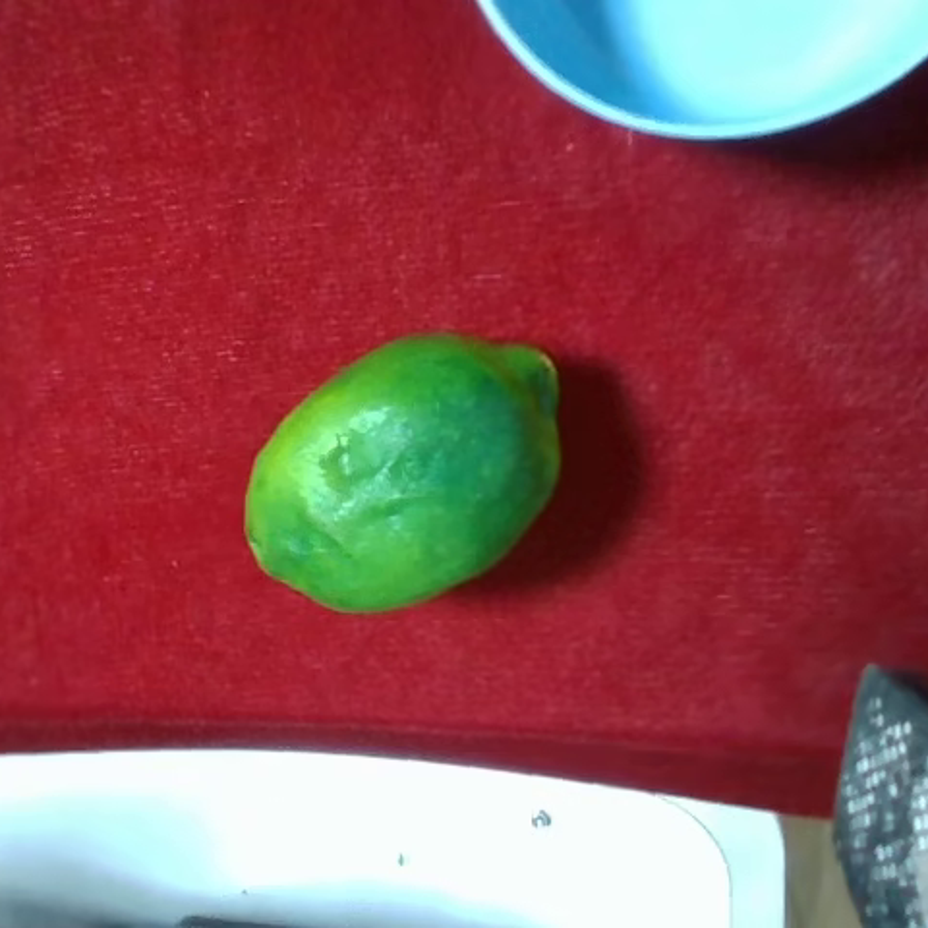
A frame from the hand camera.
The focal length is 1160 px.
How far are the fingers' ends from the blue bowl located at column 683, row 68, in centimetres? Just the number. 22.6
How far to go forward till I'm level with the fruit located at column 405, row 478, in centimetres? Just the number. 14.5
